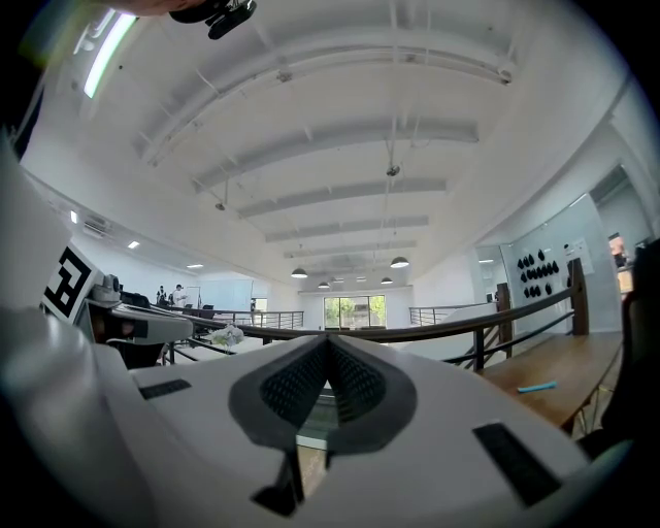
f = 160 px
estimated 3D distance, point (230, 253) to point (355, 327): 5.41 meters
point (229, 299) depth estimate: 5.12 meters
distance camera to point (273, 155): 2.28 meters
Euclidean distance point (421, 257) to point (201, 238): 6.85 meters
